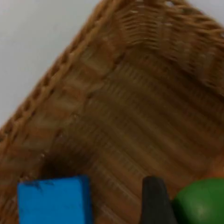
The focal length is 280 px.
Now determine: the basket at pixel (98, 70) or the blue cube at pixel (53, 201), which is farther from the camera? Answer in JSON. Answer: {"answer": "basket"}
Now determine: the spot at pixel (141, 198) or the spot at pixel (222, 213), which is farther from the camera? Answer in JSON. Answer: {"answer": "spot at pixel (141, 198)"}
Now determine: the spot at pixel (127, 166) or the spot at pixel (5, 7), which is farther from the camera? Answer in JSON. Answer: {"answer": "spot at pixel (5, 7)"}
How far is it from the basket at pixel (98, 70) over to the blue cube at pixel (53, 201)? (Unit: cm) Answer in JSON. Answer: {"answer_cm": 13.0}
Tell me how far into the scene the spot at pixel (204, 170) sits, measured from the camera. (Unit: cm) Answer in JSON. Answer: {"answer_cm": 27.0}
